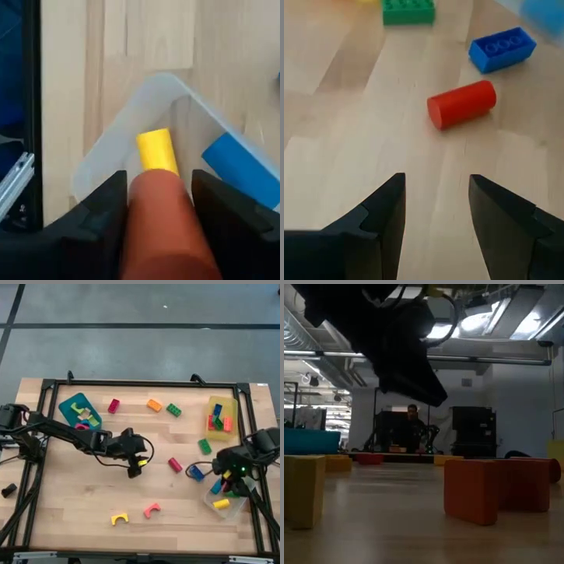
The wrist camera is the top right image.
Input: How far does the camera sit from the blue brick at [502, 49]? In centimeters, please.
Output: Its depth is about 26.9cm.
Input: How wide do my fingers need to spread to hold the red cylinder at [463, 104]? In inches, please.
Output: Just about 1.3in.
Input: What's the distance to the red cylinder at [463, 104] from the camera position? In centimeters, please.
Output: I'd estimate 22.5cm.
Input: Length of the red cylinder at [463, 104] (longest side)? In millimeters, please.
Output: Estimated 65mm.
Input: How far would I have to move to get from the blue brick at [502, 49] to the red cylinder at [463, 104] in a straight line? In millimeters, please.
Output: I'd say 94mm.
